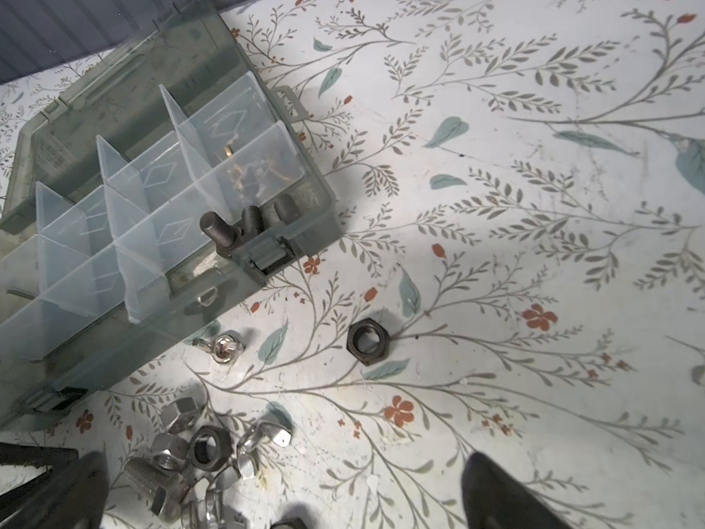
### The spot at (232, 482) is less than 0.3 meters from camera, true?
Yes

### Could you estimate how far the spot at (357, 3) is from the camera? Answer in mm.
351 millimeters

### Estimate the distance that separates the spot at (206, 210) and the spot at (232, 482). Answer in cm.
17.5 centimeters

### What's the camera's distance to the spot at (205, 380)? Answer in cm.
24.4 centimeters

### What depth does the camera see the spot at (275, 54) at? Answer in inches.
13.9 inches

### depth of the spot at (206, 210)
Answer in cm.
25.4 centimeters

